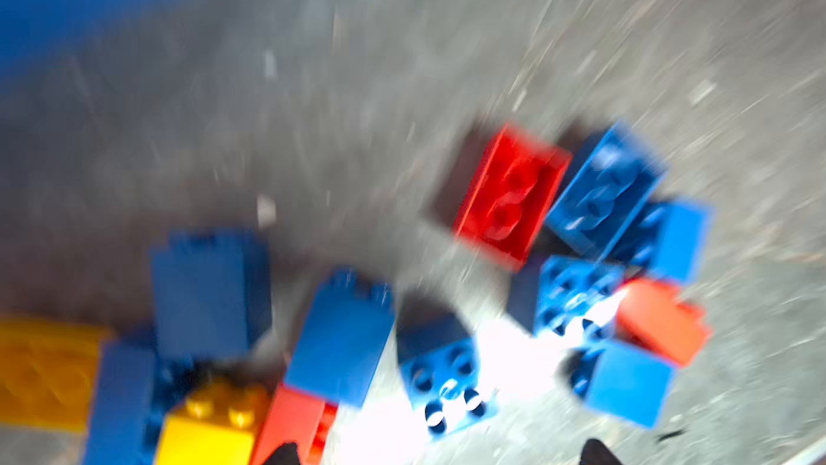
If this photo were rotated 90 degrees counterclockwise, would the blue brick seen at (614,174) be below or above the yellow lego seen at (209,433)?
Above.
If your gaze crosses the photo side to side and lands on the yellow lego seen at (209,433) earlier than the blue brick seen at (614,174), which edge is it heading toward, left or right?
Right.
